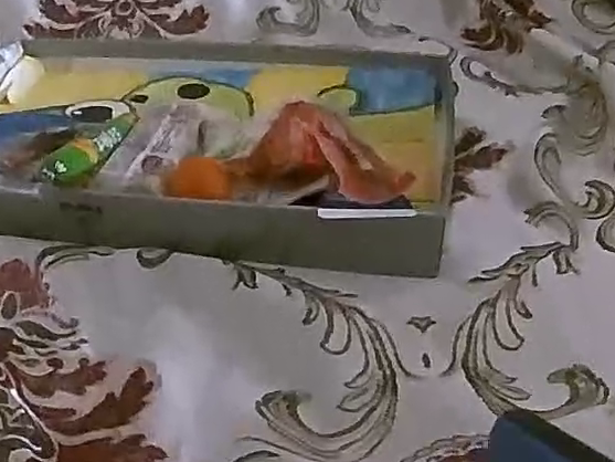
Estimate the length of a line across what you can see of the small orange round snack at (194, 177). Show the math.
True size ≈ 3.6 cm
Endpoints: (165, 175), (232, 180)
Size in pixels = √((232 − 165)² + (180 − 175)²) = 67 px
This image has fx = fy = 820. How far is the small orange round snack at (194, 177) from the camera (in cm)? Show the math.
Distance from the camera = focal length × true size / size in pixels = 820 × 3.6 / 67 = 44.1 cm
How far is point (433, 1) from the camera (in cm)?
75.4
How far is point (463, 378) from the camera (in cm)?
33.8
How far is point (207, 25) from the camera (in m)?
0.72
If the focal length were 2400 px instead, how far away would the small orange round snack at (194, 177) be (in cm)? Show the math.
Distance from the camera = focal length × true size / size in pixels = 2400 × 3.6 / 67 = 129.0 cm
